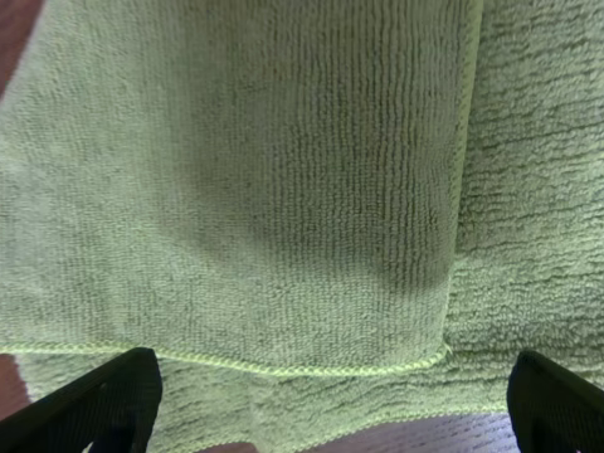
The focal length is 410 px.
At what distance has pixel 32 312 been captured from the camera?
0.142 m

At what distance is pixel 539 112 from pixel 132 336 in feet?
0.472

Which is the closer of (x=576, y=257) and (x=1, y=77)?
(x=576, y=257)

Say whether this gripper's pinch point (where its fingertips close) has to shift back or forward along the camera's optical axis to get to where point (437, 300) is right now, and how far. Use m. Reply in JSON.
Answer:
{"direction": "forward", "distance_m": 0.019}

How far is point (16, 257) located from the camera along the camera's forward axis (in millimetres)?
140

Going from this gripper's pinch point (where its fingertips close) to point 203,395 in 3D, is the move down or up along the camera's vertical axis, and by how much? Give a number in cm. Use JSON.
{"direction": "down", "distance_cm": 2.7}

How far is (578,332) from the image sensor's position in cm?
11.9

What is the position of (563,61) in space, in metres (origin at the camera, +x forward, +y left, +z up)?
(0.107, -0.072, 0.045)

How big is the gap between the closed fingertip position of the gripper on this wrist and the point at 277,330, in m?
0.030

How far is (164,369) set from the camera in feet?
0.495

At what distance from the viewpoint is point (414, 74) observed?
9.9 centimetres

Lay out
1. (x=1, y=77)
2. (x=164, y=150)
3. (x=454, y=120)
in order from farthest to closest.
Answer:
1. (x=1, y=77)
2. (x=164, y=150)
3. (x=454, y=120)

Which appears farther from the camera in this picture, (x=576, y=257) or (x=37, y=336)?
(x=37, y=336)

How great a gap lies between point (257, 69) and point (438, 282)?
0.249 ft

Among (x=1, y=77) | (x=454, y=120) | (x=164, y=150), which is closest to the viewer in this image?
(x=454, y=120)

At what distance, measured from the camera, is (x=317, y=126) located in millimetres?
105

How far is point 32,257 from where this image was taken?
14.0 cm

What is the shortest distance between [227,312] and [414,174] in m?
0.069

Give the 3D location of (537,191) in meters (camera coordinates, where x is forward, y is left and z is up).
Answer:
(0.116, -0.070, 0.010)

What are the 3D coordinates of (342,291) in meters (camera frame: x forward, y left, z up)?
(0.113, -0.011, -0.018)

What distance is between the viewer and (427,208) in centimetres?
10.6

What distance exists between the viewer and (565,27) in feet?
0.344

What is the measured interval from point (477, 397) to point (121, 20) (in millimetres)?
159

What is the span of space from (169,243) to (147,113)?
0.129 ft

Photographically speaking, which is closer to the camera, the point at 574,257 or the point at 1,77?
the point at 574,257

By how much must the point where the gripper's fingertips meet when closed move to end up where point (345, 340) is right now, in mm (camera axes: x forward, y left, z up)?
(24, -7, 1)

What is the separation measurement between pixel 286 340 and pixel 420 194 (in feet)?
0.189
